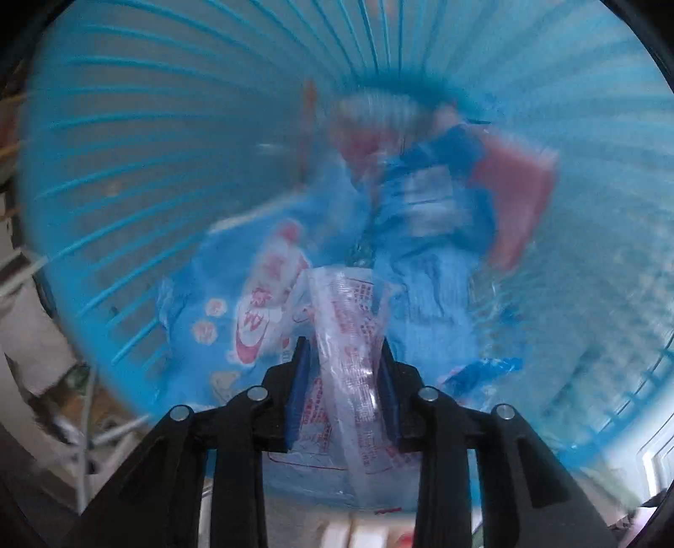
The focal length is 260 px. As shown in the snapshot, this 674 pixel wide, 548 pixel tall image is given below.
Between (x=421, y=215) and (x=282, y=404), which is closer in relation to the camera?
(x=282, y=404)

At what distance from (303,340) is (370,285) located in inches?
1.50

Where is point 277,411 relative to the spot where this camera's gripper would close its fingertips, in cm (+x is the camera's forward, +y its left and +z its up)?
(-6.2, 1.7, -0.2)

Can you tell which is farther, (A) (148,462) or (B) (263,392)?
(B) (263,392)

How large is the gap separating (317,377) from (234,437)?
45 millimetres

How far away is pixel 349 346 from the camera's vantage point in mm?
97

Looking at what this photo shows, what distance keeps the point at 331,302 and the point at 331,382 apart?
0.032 m

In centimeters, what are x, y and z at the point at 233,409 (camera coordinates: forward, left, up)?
(6.5, 3.0, -3.6)

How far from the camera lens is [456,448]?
5.0 centimetres

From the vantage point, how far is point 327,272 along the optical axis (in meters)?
0.111

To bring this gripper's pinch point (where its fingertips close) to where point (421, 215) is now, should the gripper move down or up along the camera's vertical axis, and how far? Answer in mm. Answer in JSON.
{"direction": "up", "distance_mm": 76}

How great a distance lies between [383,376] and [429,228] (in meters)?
0.094

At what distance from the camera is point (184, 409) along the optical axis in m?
0.061

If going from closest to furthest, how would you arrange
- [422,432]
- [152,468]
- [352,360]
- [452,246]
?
[152,468] < [422,432] < [352,360] < [452,246]

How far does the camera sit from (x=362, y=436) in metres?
0.082

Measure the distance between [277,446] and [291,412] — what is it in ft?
0.041

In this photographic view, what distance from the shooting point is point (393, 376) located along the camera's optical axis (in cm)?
8.3

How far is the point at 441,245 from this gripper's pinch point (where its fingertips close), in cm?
8.5

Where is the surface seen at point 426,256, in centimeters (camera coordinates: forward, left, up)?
(14.2, -5.1, 1.7)

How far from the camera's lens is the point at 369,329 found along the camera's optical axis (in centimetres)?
10.2

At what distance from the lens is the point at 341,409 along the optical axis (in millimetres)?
86

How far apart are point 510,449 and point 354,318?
7.5cm

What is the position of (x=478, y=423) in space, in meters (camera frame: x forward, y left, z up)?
(0.062, -0.043, -0.042)

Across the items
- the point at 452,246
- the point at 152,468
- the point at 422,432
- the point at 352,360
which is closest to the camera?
the point at 152,468

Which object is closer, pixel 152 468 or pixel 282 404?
pixel 152 468

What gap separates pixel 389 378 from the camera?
0.082 metres

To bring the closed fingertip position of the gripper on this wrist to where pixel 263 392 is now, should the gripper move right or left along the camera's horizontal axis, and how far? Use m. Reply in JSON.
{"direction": "left", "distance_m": 0.022}
